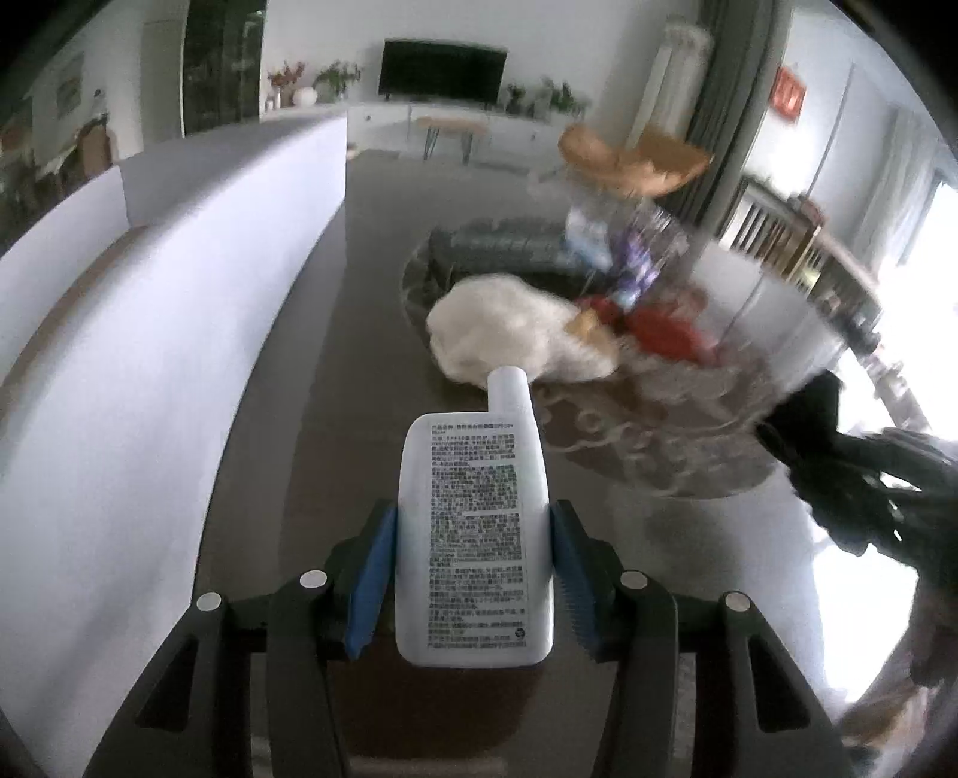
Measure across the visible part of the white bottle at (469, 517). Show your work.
Actual size ~ 4.8 cm
Opposite edges: (399, 517), (548, 517)
Size in pixels = 548 - 399 = 149 px
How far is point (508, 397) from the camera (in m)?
0.141
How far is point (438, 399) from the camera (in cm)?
19.1
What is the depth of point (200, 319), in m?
0.117
